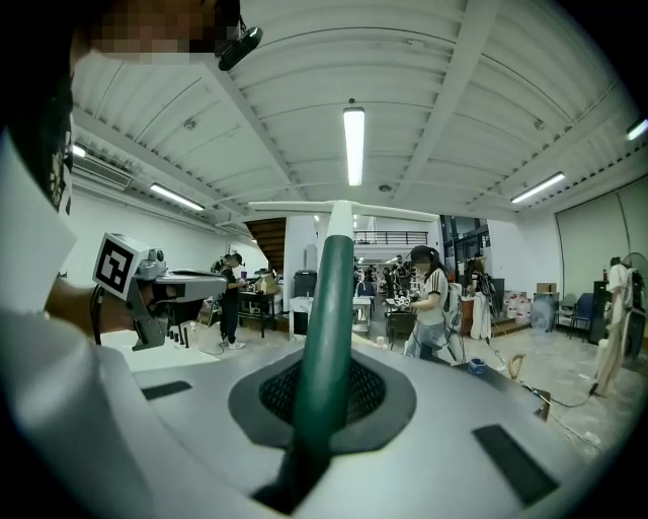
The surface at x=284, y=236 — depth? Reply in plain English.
Relative to the camera, the surface at x=284, y=236 sits at a depth of 438.7cm.

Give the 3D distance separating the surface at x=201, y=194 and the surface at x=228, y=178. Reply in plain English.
The surface at x=228, y=178 lies at a distance from the surface at x=201, y=194 of about 63.4cm.

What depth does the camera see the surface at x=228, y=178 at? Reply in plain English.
The distance from the camera to the surface at x=228, y=178 is 229.5cm.

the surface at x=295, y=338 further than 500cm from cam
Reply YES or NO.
NO

